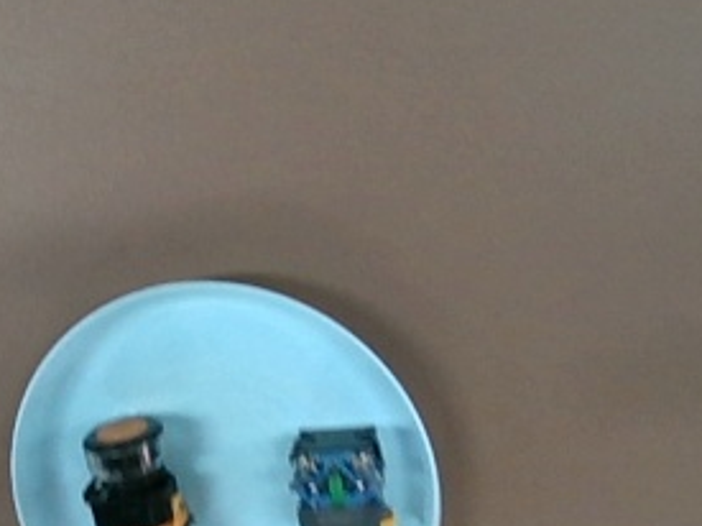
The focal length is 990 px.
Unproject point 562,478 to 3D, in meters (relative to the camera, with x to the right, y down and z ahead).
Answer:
(0.085, 0.088, 0.410)

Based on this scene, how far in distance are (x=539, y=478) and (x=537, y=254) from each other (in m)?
0.092

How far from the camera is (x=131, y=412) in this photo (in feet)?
1.378

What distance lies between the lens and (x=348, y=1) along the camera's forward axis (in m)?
0.383

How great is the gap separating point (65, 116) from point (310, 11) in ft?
0.349

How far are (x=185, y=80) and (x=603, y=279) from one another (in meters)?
0.178

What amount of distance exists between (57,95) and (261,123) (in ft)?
0.279

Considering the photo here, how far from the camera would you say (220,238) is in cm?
40.5

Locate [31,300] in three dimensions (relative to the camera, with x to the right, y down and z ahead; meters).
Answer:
(-0.139, 0.015, 0.418)

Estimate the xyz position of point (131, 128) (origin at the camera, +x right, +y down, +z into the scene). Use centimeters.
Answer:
(-8.9, -5.4, 40.0)

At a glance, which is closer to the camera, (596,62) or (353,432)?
(596,62)

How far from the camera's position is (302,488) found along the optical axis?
389 mm

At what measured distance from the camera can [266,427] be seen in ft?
1.363

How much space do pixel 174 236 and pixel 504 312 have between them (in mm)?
135

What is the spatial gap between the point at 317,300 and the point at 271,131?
6.9cm

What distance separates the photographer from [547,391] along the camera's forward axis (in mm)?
403

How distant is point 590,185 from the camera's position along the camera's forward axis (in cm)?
38.8

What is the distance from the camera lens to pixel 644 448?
0.404 m

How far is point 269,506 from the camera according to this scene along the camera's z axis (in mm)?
422

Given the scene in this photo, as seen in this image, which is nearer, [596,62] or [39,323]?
[596,62]
